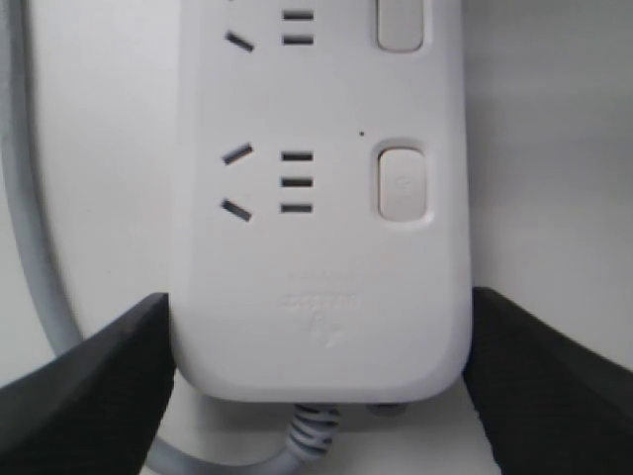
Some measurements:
<question>What's the distance to the spot at pixel column 367, row 119 from the camera position? Tell me briefly.</question>
<answer>Maybe 11.6cm.</answer>
<question>Where in the image can you see the strip?</question>
<answer>column 316, row 298</answer>
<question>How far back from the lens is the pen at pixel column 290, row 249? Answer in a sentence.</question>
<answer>This photo doesn't show any pen.</answer>
<question>Are the camera and the spot at pixel column 289, row 44 more than 20cm apart? True or false?</question>
<answer>False.</answer>
